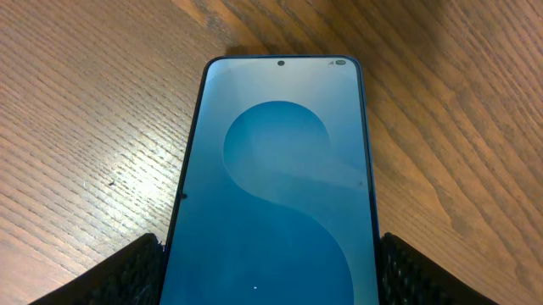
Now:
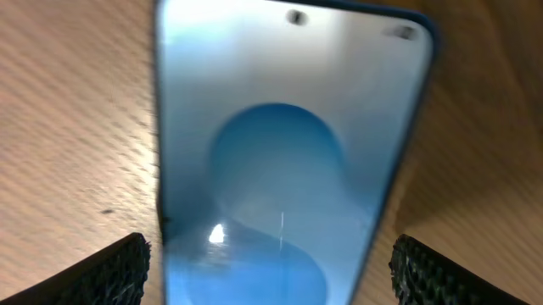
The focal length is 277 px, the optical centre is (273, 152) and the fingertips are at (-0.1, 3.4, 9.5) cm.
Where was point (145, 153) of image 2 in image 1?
[145, 143]
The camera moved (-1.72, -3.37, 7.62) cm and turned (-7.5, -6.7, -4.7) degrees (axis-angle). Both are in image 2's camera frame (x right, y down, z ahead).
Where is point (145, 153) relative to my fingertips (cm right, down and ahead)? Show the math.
In image 1: (145, 143)
Lens distortion: small
With the camera's turn undone = (145, 143) rotated by (7.5, 6.7, 4.7) degrees = (183, 99)
Disparity in y = 99 - 153 = -54 px
Pixels from centre = 99 - 152 = -53 px
Depth = (focal length * move down - pixels from centre * move ahead) / disparity = (277 * (-3.37) - (-53) * 7.62) / (-54) = (-933.49 - (-403.86)) / (-54) = -529.63 / (-54) = 9.8 cm
Right of the camera = (x - centre x) * depth / focal length = (145 - 273) * 9.8 / 277 = -4.5 cm
Down from the camera = (y - centre y) * depth / focal length = (153 - 152) * 9.8 / 277 = 0.0 cm
Offset = (right, down, depth) - fingertips = (-4.5, 0.0, 9.8) - (-0.1, 3.4, 9.5) = (-4.4, -3.4, 0.3) cm
Would the fingertips close on that exact spot? no
